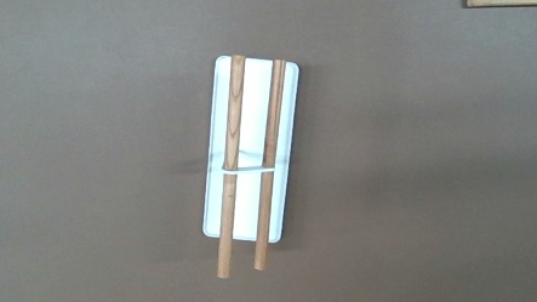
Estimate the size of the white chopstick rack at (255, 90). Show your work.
Real span ≈ 22.6 cm
Edges: (241, 240), (257, 60)
Span in pixels = sqrt((257 - 241)^2 + (240 - 60)^2) = 181 px
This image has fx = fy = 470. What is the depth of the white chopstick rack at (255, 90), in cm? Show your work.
Depth = focal length * real span / span in pixels = 470 * 22.6 / 181 = 58.7 cm
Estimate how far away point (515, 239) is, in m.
0.644
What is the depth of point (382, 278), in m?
0.656
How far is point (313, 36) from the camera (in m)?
0.595
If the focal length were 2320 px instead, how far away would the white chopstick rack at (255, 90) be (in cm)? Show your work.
Depth = focal length * real span / span in pixels = 2320 * 22.6 / 181 = 289.7 cm
